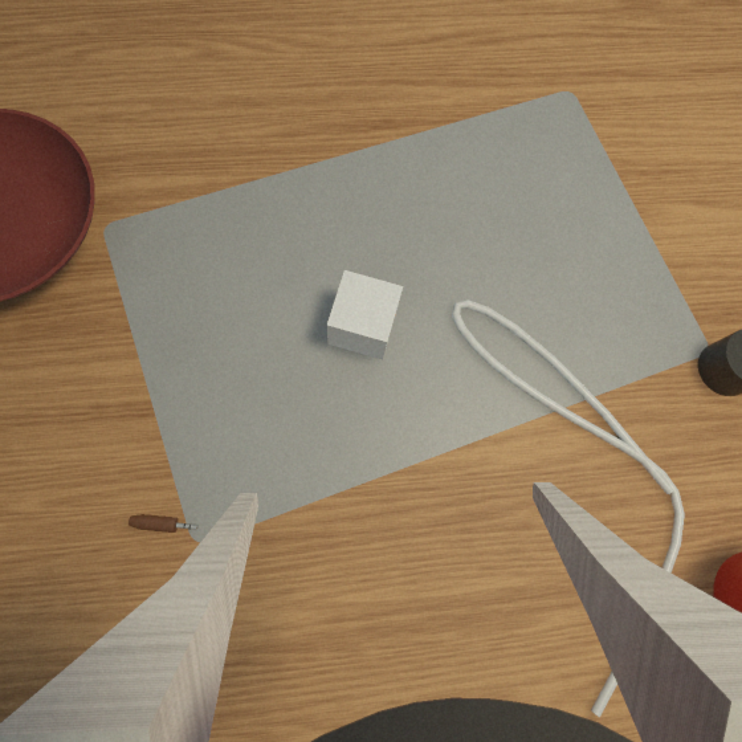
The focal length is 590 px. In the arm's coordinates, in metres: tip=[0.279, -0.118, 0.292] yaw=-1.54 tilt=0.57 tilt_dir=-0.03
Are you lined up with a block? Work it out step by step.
Block: at (363, 314)
Spot straight below the gripper: (361, 516)
Error right in the image ~ 0.004 m
Error up in the image ~ 0.128 m
Image right, in the arm's axes = (cos(yaw), sin(yaw)) = (cos(-1.54), sin(-1.54)) = (0.031, -1.000)
Image up, in the arm's axes = (-sin(yaw), cos(yaw)) = (1.000, 0.031)
Move = error right * image right + error up * image up = 0.004 * (0.031, -1.000) + 0.128 * (1.000, 0.031) = (0.128, 0.000) m
Target = tip + move = (0.279, -0.118) + (0.128, 0.000) = (0.407, -0.118) m
Length of the move = sqrt(0.128**2 + 0.000**2) = 0.128 m
Lined up (within 0.02 m)? 0.128 >= 0.02, so no
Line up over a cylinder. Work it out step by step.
Cylinder: at (722, 365)
Spot straight below the gripper: (361, 516)
Error right in the image ~ 0.253 m
Error up in the image ~ 0.092 m
Image right, in the arm's axes = (cos(yaw), sin(yaw)) = (cos(-1.54), sin(-1.54)) = (0.031, -1.000)
Image up, in the arm's axes = (-sin(yaw), cos(yaw)) = (1.000, 0.031)
Move = error right * image right + error up * image up = 0.253 * (0.031, -1.000) + 0.092 * (1.000, 0.031) = (0.100, -0.250) m
Target = tip + move = (0.279, -0.118) + (0.100, -0.250) = (0.379, -0.368) m
Length of the move = sqrt(0.100**2 + (-0.250)**2) = 0.269 m
Lined up to begin with (within 0.02 m)? 0.269 >= 0.02, so no
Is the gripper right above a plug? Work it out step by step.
Plug: at (158, 524)
Spot straight below the gripper: (361, 516)
Error right in the image ~ -0.131 m
Error up in the image ~ -0.001 m
Image right, in the arm's axes = (cos(yaw), sin(yaw)) = (cos(-1.54), sin(-1.54)) = (0.031, -1.000)
Image up, in the arm's axes = (-sin(yaw), cos(yaw)) = (1.000, 0.031)
Move = error right * image right + error up * image up = -0.131 * (0.031, -1.000) + (-0.001) * (1.000, 0.031) = (-0.005, 0.131) m
Target = tip + move = (0.279, -0.118) + (-0.005, 0.131) = (0.274, 0.013) m
Length of the move = sqrt((-0.005)**2 + 0.131**2) = 0.131 m
Lined up (within 0.02 m)? 0.131 >= 0.02, so no
